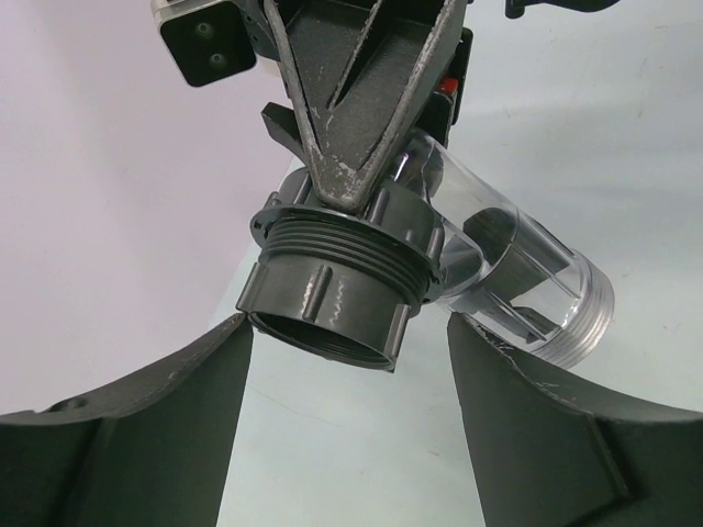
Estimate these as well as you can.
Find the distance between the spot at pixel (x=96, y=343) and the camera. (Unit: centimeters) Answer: Around 58.4 cm.
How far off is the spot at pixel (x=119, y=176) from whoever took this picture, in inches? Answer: Estimated at 22.8 in.
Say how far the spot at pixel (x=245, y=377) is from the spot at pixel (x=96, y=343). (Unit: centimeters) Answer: The distance is about 55.2 cm.
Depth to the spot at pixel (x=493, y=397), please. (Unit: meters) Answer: Roughly 0.106 m.
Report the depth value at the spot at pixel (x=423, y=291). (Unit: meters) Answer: The depth is 0.133 m.
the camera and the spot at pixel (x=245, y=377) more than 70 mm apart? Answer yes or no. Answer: yes
